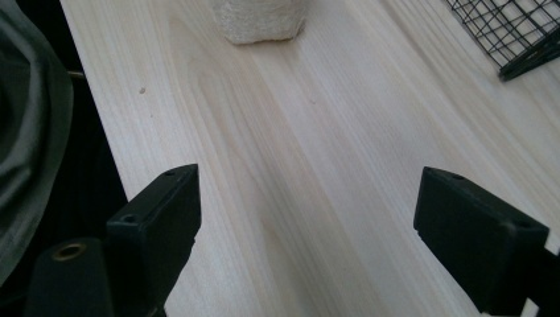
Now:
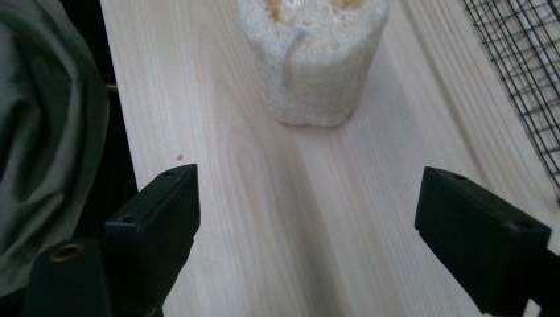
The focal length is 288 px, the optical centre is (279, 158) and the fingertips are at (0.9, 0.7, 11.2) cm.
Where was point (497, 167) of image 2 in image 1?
[441, 56]
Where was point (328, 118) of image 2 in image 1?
[277, 25]
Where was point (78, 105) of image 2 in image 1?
[39, 83]
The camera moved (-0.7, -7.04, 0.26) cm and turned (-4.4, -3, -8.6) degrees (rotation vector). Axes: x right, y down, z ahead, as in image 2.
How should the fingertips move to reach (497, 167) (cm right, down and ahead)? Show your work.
Same point in image 1: (441, 56)
Lens distortion: small
With the camera's turn undone = (441, 56) rotated by (4.4, 3, 8.6) degrees = (483, 55)
Shift in y = 55 - 167 = -112 px
Pixels from centre = 55 - 158 = -103 px
Depth = (focal length * move down - pixels from centre * move ahead) / shift = (288 * (-7.04) - (-103) * 0.26) / (-112) = (-2027.52 - (-26.78)) / (-112) = -2000.74 / (-112) = 17.9 cm
Right of the camera: about 13.7 cm
Down from the camera: about 0.6 cm
Offset = (right, down, depth) - fingertips = (13.7, 0.6, 17.9) - (0.9, 0.7, 11.2) = (12.8, -0.1, 6.7) cm
Between the fingers? no
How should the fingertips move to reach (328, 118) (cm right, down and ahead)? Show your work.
Same point in image 1: (277, 25)
Lens distortion: small
With the camera's turn undone = (277, 25) rotated by (4.4, 3, 8.6) degrees = (315, -1)
Shift in y = -1 - 118 = -119 px
Pixels from centre = -1 - 158 = -159 px
Depth = (focal length * move down - pixels from centre * move ahead) / shift = (288 * (-7.04) - (-159) * 0.26) / (-119) = (-2027.52 - (-41.34)) / (-119) = -1986.18 / (-119) = 16.7 cm
Right of the camera = (x - centre x) * depth / focal length = (328 - 279) * 16.7 / 288 = 2.8 cm
Down from the camera = (y - centre y) * depth / focal length = (118 - 158) * 16.7 / 288 = -2.3 cm
Offset = (right, down, depth) - fingertips = (2.8, -2.3, 16.7) - (0.9, 0.7, 11.2) = (1.9, -3.0, 5.5) cm
Between the fingers? no
